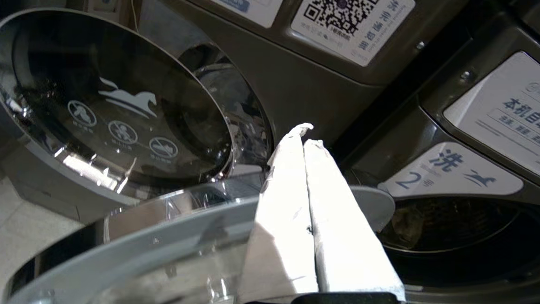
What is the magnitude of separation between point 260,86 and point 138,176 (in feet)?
1.314

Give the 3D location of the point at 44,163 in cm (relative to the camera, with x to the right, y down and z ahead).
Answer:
(-46.1, 2.5, 62.1)

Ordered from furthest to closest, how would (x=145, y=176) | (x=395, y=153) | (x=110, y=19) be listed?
(x=145, y=176)
(x=395, y=153)
(x=110, y=19)

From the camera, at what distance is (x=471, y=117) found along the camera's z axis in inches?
14.14

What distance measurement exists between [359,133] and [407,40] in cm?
18.7

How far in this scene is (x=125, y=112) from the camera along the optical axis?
0.496 meters

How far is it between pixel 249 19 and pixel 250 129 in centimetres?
18.4

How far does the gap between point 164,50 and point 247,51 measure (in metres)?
0.109

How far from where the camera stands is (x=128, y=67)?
0.417 m

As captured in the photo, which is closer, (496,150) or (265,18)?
(265,18)

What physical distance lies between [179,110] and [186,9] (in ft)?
0.598

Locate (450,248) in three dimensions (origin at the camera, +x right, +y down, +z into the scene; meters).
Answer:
(0.484, 0.259, 0.790)

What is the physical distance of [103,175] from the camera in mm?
649

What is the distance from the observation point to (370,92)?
37.9 centimetres

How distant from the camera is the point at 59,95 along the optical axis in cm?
49.5

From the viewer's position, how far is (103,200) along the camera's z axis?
698 millimetres

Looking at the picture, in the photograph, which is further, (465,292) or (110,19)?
(465,292)

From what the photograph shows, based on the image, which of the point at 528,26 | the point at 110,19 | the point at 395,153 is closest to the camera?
the point at 528,26

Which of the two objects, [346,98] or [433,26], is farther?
[346,98]

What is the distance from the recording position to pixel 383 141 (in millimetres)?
452

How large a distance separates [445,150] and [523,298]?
0.612 meters

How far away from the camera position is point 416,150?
421 mm

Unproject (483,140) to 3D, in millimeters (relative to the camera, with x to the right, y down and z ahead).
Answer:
(268, -15, 374)
